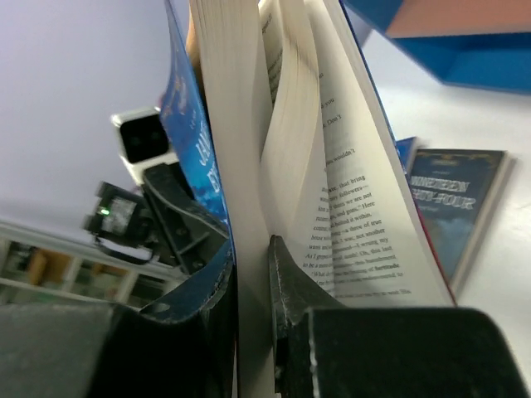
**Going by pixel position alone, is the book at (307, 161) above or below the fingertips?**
Above

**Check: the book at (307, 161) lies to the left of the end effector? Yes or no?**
No

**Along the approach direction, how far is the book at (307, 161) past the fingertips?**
0.026 m

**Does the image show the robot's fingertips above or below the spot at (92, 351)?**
Above

